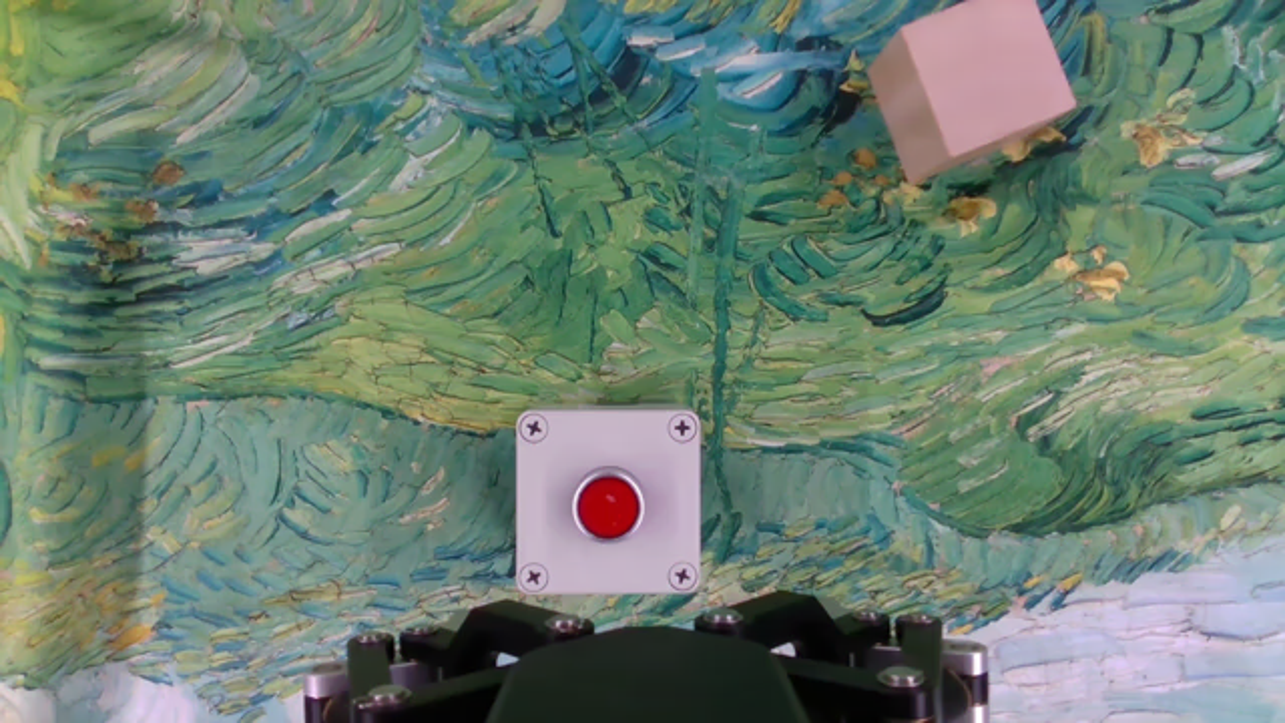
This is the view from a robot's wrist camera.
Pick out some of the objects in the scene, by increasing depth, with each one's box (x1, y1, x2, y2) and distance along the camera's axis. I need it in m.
white box with red button: [516, 408, 701, 594]; 0.353 m
pink cube: [869, 0, 1076, 185]; 0.383 m

